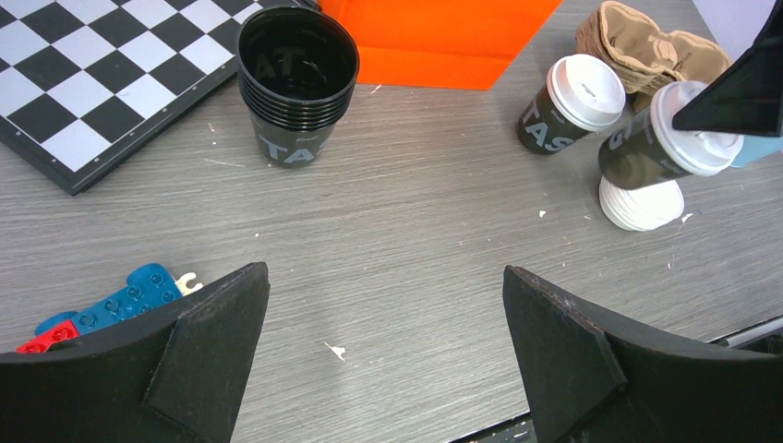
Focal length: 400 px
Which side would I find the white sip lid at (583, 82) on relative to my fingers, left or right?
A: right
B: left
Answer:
A
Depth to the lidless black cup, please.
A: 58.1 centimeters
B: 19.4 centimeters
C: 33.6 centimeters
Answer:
C
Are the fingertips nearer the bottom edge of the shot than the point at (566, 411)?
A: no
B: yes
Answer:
A
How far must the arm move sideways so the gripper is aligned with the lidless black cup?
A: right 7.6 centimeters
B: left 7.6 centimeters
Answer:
B
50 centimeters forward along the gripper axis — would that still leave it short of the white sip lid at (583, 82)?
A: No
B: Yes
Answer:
A
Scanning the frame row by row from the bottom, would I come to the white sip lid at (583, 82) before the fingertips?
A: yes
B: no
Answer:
B
